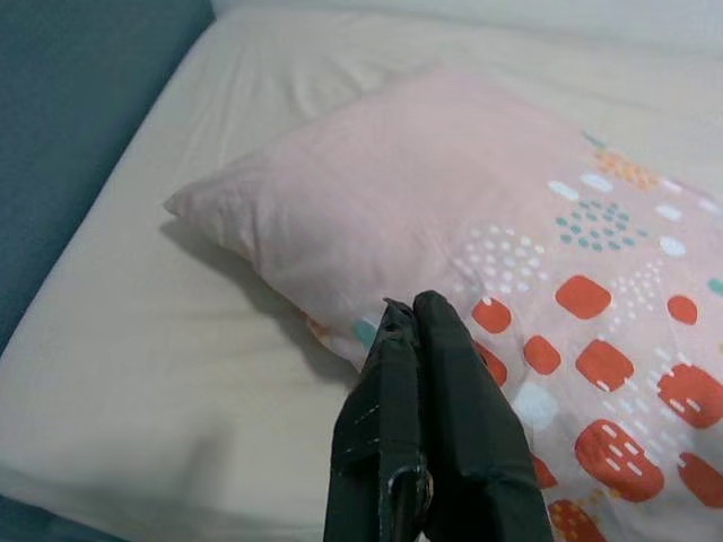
Prompt: please estimate depth for point (277, 425)
I need it in centimetres. Return JSON.
Response: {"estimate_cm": 40.9}

Prompt: Estimate how far point (163, 410) lies from point (634, 244) in the physical scene. I need it in centimetres. Return JSON.
Response: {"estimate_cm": 41.1}

Prompt: Quick one: depth of point (236, 134) in centimetres? Return JSON.
Response: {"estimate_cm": 63.8}

Prompt: Length of the straight line joining point (75, 149) and point (236, 134) in centimetres? Return JSON.
Response: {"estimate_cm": 19.7}

Prompt: In this photo, does point (514, 59) lie less than 200 centimetres from the point the shot was taken from? Return JSON.
Response: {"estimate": true}

Prompt: Can you tell me which is farther away, point (634, 244) or point (501, 116)? Return JSON.
Response: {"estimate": "point (501, 116)"}

Prompt: how far point (277, 425) from point (501, 116)
I need it in centimetres. Return JSON.
Response: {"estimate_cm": 34.3}

